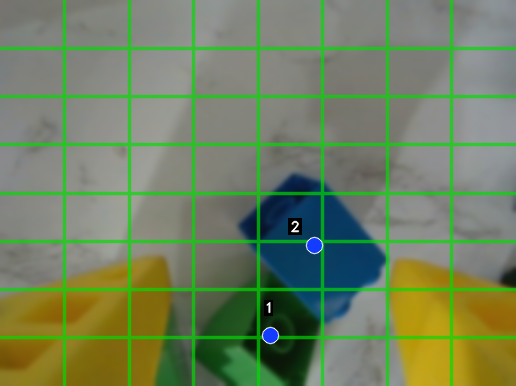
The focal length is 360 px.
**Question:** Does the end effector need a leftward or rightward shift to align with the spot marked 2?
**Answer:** right

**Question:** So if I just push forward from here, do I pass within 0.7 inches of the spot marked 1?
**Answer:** no

